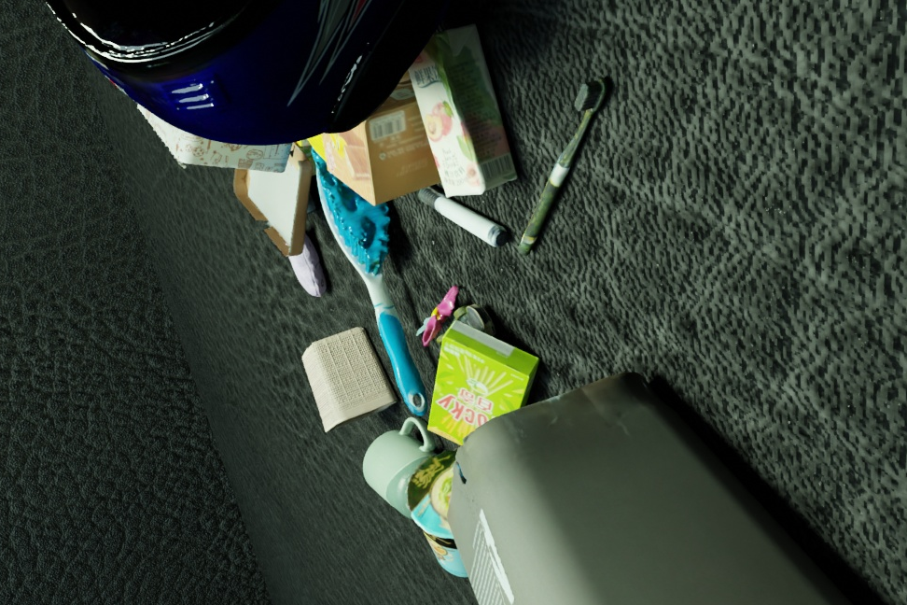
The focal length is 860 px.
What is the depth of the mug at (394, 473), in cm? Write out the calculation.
Opposite edges: (415, 417), (385, 500)
Real size across the line of sight: about 10.9 cm
Size in pixels = sqrt((415 - 385)^2 + (500 - 417)^2) = 88 px
Distance from the camera = focal length * real size / size in pixels = 860 * 10.9 / 88 = 106.5 cm
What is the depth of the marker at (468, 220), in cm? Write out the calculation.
Opposite edges: (417, 192), (507, 242)
Real size across the line of sight: about 9.0 cm
Size in pixels = sqrt((507 - 417)^2 + (242 - 192)^2) = 103 px
Distance from the camera = focal length * real size / size in pixels = 860 * 9.0 / 103 = 75.1 cm
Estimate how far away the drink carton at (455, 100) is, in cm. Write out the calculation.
Opposite edges: (439, 33), (484, 193)
Real size across the line of sight: about 12.8 cm
Size in pixels = sqrt((484 - 439)^2 + (193 - 33)^2) = 166 px
Distance from the camera = focal length * real size / size in pixels = 860 * 12.8 / 166 = 66.3 cm
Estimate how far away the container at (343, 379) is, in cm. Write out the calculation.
Opposite edges: (328, 336), (360, 415)
Real size across the line of sight: about 11.3 cm
Size in pixels = sqrt((360 - 328)^2 + (415 - 336)^2) = 85 px
Distance from the camera = focal length * real size / size in pixels = 860 * 11.3 / 85 = 114.3 cm
